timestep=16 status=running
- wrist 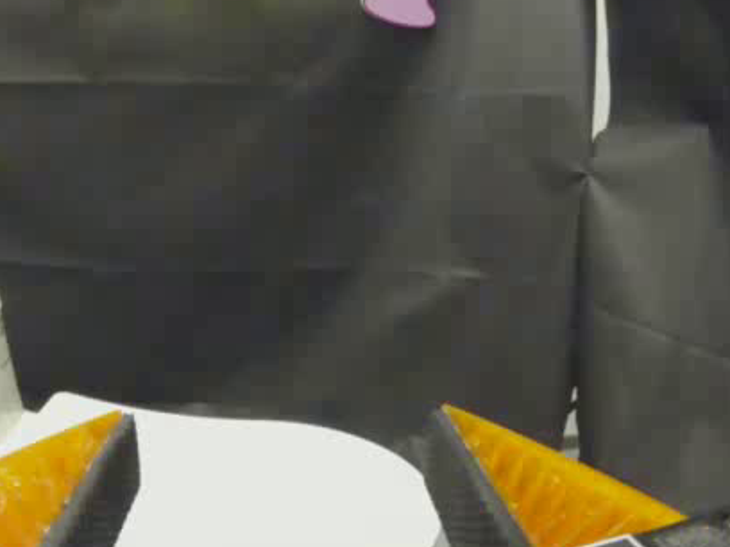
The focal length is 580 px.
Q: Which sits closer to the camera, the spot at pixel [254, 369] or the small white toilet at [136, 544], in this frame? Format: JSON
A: {"estimate": "small white toilet at [136, 544]"}
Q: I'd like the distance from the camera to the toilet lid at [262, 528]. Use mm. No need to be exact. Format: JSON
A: {"estimate_mm": 483}
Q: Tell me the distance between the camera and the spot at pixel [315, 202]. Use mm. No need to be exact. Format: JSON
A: {"estimate_mm": 1110}
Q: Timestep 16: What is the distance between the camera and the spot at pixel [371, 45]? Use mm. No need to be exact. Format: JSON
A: {"estimate_mm": 1005}
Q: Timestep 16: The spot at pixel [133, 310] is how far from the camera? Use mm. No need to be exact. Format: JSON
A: {"estimate_mm": 1128}
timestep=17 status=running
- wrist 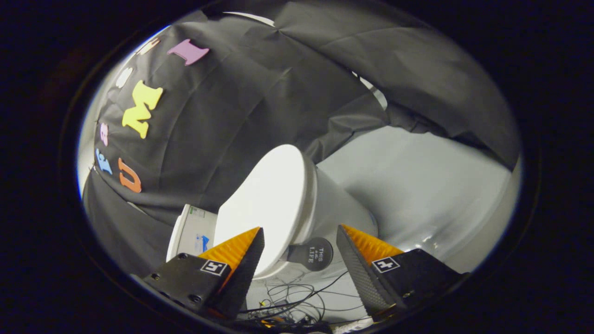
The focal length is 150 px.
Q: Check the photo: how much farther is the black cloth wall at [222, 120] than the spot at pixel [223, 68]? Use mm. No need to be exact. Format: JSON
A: {"estimate_mm": 218}
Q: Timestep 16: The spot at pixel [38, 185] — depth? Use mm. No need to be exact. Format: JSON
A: {"estimate_mm": 996}
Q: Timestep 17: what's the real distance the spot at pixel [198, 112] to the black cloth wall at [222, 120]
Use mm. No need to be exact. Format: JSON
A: {"estimate_mm": 178}
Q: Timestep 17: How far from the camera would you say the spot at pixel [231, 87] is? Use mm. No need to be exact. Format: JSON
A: {"estimate_mm": 661}
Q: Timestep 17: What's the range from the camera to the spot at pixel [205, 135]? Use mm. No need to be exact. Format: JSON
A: {"estimate_mm": 778}
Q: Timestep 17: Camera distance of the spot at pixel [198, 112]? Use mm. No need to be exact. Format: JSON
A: {"estimate_mm": 671}
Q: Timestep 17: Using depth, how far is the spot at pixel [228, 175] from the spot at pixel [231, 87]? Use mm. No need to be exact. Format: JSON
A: {"estimate_mm": 699}
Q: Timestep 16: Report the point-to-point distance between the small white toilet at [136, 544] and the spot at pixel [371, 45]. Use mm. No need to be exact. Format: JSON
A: {"estimate_mm": 986}
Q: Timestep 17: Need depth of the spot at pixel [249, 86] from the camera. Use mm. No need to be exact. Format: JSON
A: {"estimate_mm": 701}
